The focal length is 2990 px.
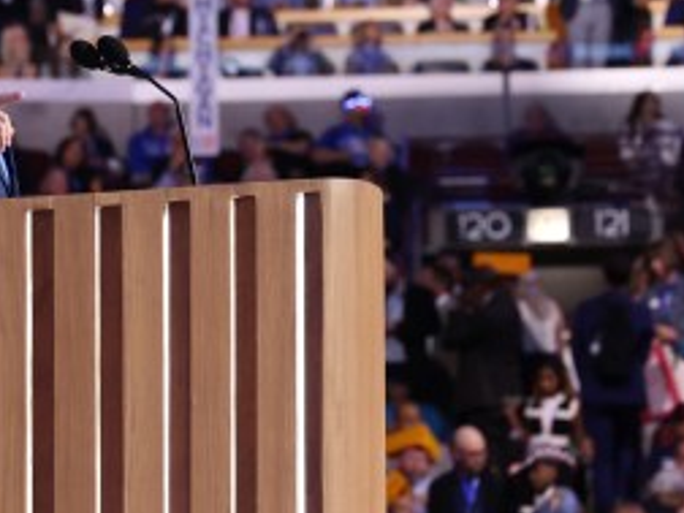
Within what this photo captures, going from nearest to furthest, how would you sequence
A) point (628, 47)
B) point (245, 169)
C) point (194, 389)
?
point (194, 389)
point (245, 169)
point (628, 47)

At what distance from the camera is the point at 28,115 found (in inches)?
816

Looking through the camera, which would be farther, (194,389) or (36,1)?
(36,1)

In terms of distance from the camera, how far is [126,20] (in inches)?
760

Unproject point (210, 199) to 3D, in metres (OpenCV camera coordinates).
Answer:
(-0.20, -0.09, 4.65)

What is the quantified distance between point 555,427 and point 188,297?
9411mm

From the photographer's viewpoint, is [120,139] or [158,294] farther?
[120,139]

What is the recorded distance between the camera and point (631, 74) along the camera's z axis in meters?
19.6

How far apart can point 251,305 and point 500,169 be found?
14.3 m

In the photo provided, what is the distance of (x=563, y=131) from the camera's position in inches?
735

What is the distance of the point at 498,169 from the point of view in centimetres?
1890

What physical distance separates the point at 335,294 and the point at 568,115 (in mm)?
14706

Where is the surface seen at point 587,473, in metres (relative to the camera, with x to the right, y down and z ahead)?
(1.13, 1.00, 13.73)

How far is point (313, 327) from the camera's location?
15.1 feet

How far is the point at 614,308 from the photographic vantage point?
1475 centimetres

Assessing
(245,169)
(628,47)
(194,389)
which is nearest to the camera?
(194,389)

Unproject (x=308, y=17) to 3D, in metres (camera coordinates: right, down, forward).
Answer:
(-0.23, -1.62, 20.36)

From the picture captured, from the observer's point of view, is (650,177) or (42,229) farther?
(650,177)

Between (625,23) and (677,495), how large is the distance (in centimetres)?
742

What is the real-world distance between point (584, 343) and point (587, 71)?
4.94 m

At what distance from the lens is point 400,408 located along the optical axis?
14084 mm

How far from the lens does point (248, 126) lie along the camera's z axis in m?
20.5

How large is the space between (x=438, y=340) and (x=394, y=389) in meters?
0.65
